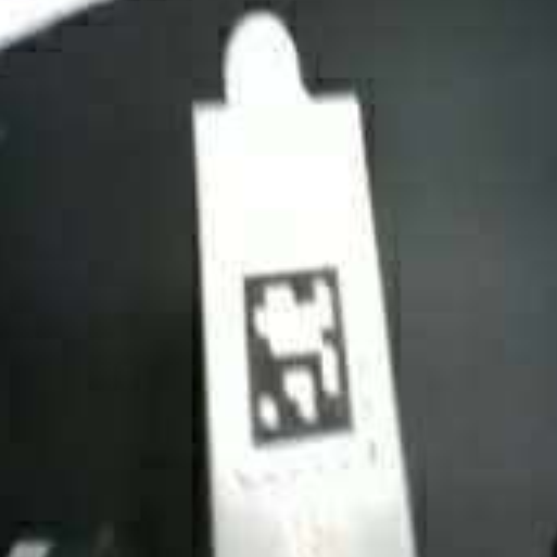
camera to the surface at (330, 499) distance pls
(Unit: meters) 0.091
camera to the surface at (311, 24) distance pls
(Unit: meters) 0.161
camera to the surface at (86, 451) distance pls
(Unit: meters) 0.126
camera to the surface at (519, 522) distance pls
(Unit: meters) 0.126
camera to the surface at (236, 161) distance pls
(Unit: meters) 0.108
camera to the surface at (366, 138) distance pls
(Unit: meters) 0.152
